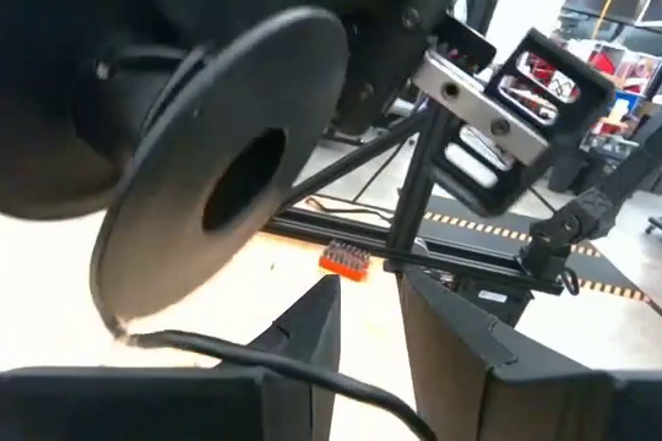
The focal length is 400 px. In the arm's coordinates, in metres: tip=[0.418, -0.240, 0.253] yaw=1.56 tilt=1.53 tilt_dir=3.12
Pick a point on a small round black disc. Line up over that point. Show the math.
Small round black disc: at (202, 161)
Spot straight below the gripper: below the image
Gap right in the image ≈ -0.040 m
Gap up in the image ≈ -0.035 m (measured parallel to the ground, though from here the point appears above the landing spot)
Image right, in the arm's axes = (cos(yaw), sin(yaw)) = (cos(1.56), sin(1.56)) = (0.011, 1.000)
Image up, in the arm's axes = (-sin(yaw), cos(yaw)) = (-1.000, 0.011)
Move = gap right × image right + gap up × image up = -0.040 × (0.011, 1.000) + (-0.035) × (-1.000, 0.011) = (0.035, -0.040) m
Goal = tip + move = (0.418, -0.240) + (0.035, -0.040) = (0.453, -0.280) m
Length of the move = √(0.035² + (-0.040)²) = 0.053 m
Lined up before the move (within 0.02 m)? 0.053 ≥ 0.02, so no
